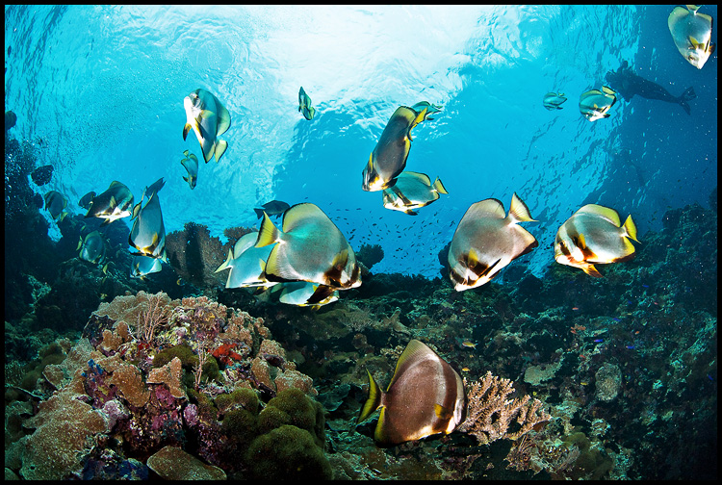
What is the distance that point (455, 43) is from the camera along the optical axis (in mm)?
18672

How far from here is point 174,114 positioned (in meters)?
23.5

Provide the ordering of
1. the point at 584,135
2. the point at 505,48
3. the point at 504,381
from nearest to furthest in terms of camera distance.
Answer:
the point at 504,381 < the point at 505,48 < the point at 584,135

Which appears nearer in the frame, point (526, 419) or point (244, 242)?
point (244, 242)

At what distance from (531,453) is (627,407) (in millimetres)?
3622

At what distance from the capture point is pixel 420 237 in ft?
124

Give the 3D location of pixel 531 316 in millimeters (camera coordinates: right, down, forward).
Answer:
(5790, 2496, 10234)

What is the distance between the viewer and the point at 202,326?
388cm

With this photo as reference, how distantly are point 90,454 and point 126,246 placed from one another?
20.4 m

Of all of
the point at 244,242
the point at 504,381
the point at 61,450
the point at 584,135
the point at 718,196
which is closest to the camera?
the point at 61,450

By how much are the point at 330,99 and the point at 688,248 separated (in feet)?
69.1

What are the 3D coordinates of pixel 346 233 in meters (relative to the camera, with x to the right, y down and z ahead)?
(-1.46, -0.89, 29.50)

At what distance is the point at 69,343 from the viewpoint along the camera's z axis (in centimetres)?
514

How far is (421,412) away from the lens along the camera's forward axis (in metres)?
2.13

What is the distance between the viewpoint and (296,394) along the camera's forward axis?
2973 mm

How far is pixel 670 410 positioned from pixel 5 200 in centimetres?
2328

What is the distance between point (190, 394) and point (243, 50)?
2286 cm

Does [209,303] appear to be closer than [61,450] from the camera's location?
No

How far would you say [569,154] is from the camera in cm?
2689

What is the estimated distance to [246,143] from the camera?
25688 mm

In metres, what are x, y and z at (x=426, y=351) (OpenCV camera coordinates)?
(0.51, 0.84, 2.32)

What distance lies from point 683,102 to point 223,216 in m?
38.5

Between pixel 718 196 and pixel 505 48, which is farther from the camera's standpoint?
pixel 505 48
